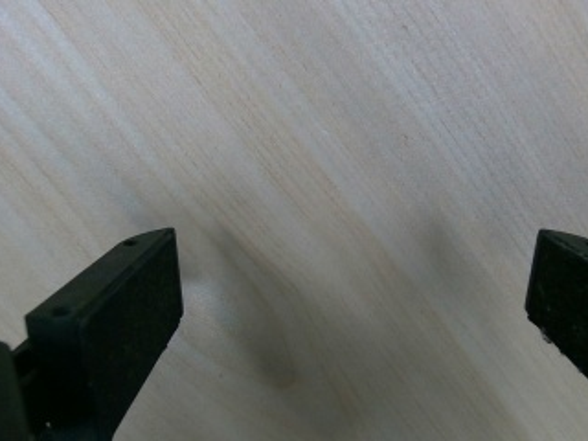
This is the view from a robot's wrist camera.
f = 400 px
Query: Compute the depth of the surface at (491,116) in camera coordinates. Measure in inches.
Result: Approximately 4.2 inches.
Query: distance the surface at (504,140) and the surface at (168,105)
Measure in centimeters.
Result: About 9.1 centimeters.
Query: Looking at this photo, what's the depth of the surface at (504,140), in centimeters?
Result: Close to 10.8 centimeters.
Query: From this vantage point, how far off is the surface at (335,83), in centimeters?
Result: It's 10.4 centimeters away.
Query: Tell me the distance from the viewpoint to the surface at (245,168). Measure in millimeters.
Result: Looks like 108 millimeters.
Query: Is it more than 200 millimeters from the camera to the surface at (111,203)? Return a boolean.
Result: False
